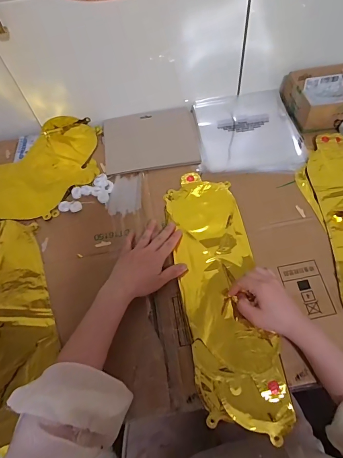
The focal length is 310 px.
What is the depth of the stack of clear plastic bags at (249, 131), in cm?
65.8
